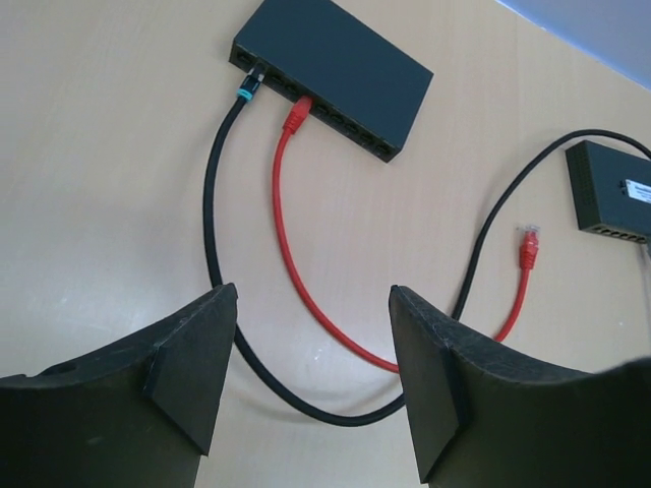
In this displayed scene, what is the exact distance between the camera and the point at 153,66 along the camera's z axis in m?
0.30

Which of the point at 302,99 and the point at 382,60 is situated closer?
the point at 302,99

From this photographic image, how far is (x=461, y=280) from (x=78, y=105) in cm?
32.6

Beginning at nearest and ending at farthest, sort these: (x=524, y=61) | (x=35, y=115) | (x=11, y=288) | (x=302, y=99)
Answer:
(x=11, y=288)
(x=35, y=115)
(x=302, y=99)
(x=524, y=61)

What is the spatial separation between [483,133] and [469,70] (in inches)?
3.15

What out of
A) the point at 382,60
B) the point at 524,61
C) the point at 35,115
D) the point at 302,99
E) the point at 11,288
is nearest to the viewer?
the point at 11,288

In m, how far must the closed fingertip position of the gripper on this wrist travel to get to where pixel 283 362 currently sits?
0.14

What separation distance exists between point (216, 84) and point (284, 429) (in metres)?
0.26

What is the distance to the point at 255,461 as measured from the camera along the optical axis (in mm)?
250

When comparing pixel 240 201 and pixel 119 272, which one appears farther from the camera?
pixel 240 201

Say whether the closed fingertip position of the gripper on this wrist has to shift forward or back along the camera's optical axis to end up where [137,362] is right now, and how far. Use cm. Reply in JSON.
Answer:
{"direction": "back", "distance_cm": 7.1}

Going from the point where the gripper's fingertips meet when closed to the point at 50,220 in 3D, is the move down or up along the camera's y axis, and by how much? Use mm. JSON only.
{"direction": "up", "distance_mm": 35}

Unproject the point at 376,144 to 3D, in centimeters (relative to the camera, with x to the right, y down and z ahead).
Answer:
(4.2, -9.0, 34.1)

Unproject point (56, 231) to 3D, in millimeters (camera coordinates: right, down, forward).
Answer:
(-170, -12, 246)

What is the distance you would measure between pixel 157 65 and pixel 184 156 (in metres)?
0.08

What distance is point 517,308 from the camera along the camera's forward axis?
360mm

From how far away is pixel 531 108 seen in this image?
456 millimetres

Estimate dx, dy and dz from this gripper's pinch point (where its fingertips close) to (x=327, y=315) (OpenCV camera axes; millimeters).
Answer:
(5, 32, 145)

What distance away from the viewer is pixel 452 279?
1.135ft

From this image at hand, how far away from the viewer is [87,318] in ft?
0.78

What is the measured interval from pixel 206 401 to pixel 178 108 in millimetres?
250

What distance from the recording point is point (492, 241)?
0.38m

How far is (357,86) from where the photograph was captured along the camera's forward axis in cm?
34.0

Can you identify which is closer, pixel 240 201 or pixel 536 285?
pixel 240 201

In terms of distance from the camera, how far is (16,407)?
0.154 feet

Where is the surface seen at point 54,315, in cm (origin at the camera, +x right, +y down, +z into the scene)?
(-16.2, 3.9, 23.3)

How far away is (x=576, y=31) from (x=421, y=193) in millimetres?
375
